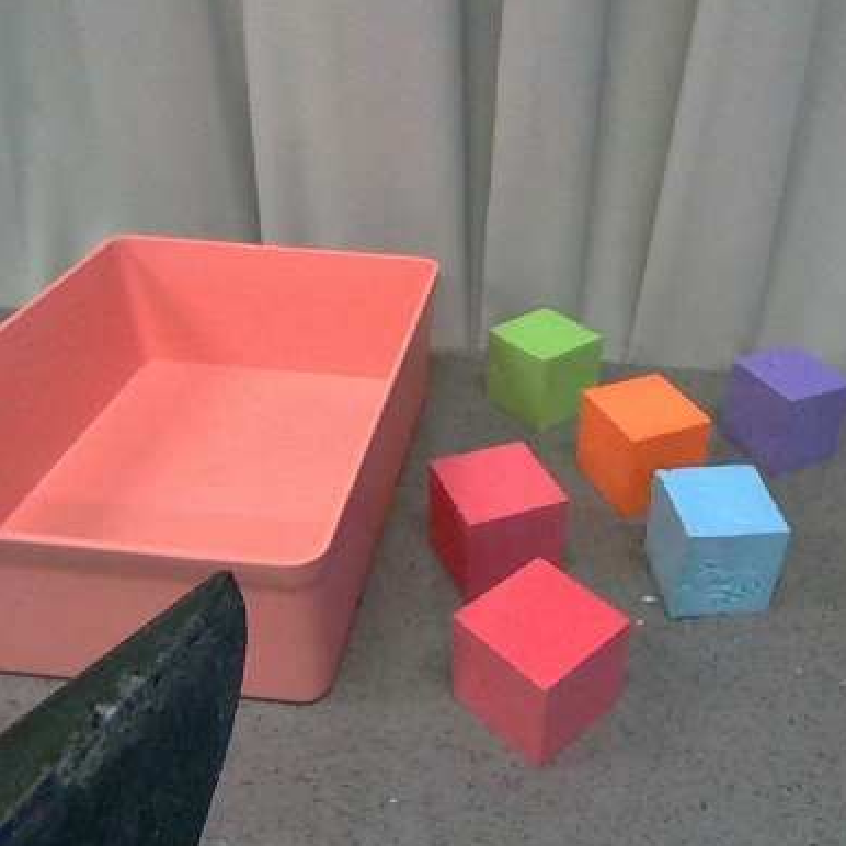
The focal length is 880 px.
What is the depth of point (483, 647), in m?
0.39
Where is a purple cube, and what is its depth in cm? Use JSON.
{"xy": [790, 402], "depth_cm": 57.5}
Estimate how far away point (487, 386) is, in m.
0.67
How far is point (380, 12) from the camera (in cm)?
59.0
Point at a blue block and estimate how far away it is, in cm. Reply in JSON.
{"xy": [715, 527], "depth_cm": 46.2}
